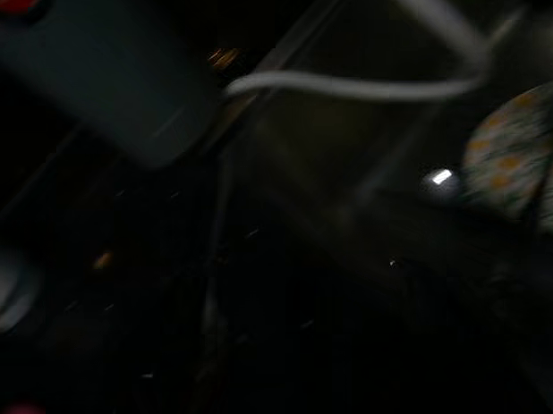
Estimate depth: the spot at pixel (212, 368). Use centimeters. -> 7.9 centimeters
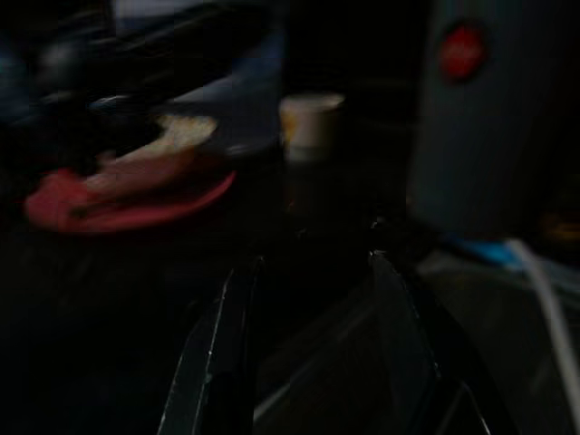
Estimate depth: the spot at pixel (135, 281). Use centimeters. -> 29.8 centimeters
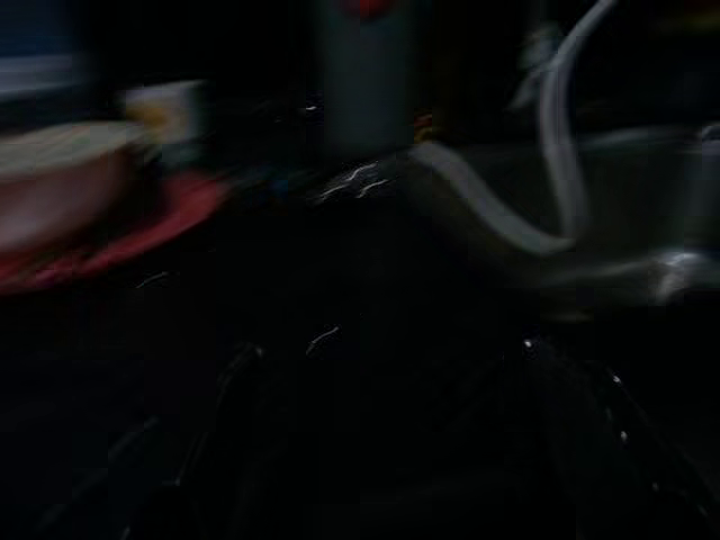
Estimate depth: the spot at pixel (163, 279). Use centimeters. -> 26.2 centimeters
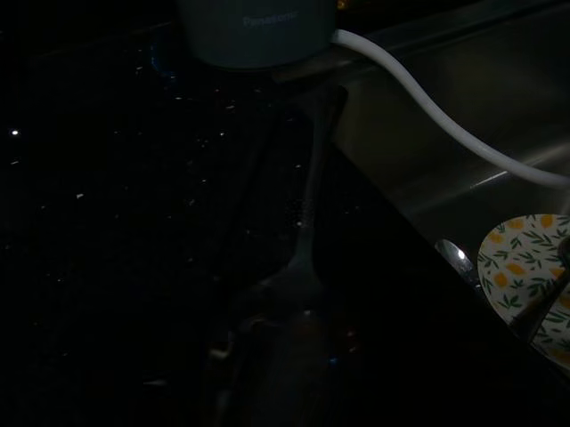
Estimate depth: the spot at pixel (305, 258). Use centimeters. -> 10.5 centimeters
